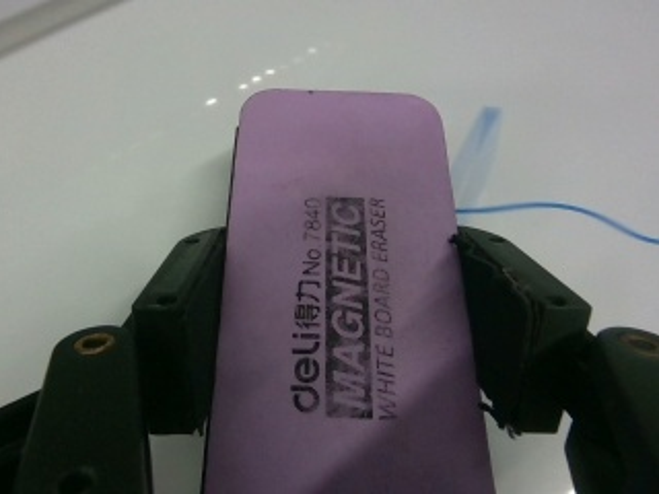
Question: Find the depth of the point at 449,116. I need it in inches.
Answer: 6 inches.

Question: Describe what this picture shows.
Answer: A black gripper holds a purple Deli magnetic whiteboard eraser against a glossy white surface with blue marks on it.

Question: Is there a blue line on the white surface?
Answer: Yes, a thin blue line runs across the white surface on the right.

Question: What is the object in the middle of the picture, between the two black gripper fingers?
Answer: A purple whiteboard eraser.

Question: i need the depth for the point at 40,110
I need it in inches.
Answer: 6 inches.

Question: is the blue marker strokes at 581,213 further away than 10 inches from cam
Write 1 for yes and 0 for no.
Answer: 0

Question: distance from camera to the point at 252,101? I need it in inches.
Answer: 4 inches.

